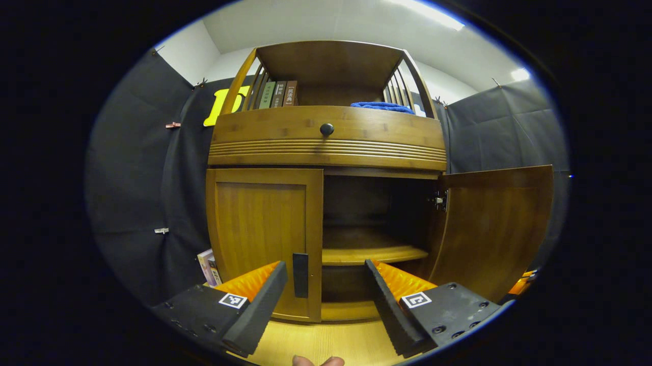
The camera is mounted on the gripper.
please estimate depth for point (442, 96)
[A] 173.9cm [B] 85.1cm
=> [B]
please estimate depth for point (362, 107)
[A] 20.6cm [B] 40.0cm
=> [B]
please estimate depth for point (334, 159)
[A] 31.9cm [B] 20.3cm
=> [A]
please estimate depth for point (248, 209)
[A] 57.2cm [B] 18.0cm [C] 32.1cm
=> [C]
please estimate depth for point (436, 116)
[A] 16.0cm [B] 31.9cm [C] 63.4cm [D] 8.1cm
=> [B]
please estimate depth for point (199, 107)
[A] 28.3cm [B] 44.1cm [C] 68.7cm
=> [C]
